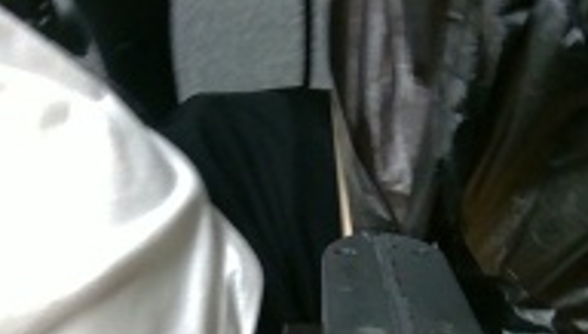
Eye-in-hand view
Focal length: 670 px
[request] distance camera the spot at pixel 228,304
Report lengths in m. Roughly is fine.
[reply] 0.37 metres
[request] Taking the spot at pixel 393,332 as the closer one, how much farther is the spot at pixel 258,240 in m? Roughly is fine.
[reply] 0.37 metres
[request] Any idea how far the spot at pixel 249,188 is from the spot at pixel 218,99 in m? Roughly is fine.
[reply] 0.11 metres
